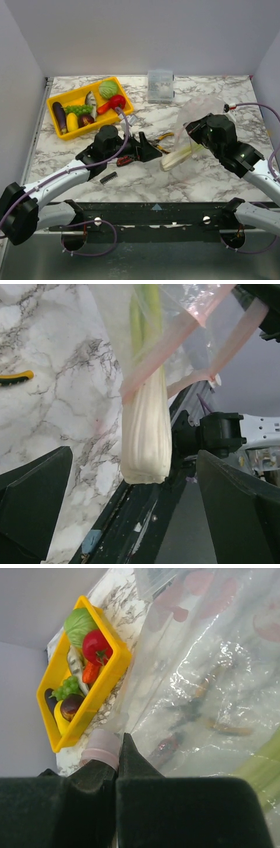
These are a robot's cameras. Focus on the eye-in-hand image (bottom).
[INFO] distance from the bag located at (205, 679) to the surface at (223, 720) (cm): 7.5
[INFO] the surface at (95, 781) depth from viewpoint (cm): 7.6
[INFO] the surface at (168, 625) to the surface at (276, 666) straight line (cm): 21.2
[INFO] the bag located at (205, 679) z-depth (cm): 39.0
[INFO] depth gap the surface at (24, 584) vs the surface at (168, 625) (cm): 15.1
